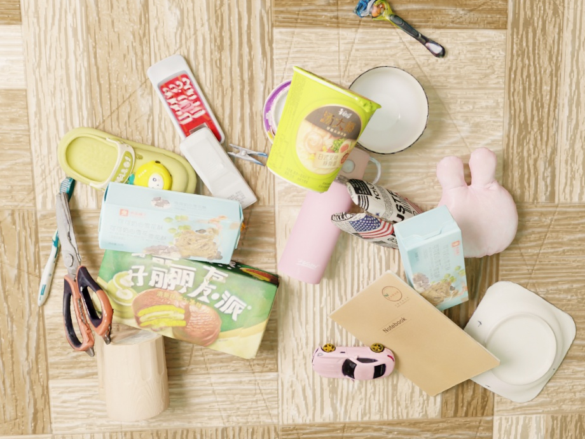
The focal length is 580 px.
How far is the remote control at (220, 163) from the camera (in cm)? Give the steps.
Opposite edges: (192, 133), (244, 209)
Physical span across the view ≈ 12.7 cm
Apparent span = √((244 - 192)² + (209 - 133)²) = 92 px
Depth = focal length × physical span / apparent span = 580 × 12.7 / 92 = 80.1 cm
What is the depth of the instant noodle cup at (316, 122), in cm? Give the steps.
Opposite edges: (336, 84), (291, 183)
Physical span across the view ≈ 12.8 cm
Apparent span = √((336 - 291)² + (183 - 84)²) = 109 px
Depth = focal length × physical span / apparent span = 580 × 12.8 / 109 = 68.1 cm
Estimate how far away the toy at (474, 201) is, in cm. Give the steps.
Opposite edges: (453, 155), (494, 254)
Physical span across the view ≈ 15.2 cm
Apparent span = √((494 - 453)² + (254 - 155)²) = 107 px
Depth = focal length × physical span / apparent span = 580 × 15.2 / 107 = 82.4 cm
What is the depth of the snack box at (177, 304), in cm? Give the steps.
Opposite edges: (98, 272), (268, 317)
Physical span across the view ≈ 24.6 cm
Apparent span = √((268 - 98)² + (317 - 272)²) = 176 px
Depth = focal length × physical span / apparent span = 580 × 24.6 / 176 = 81.1 cm
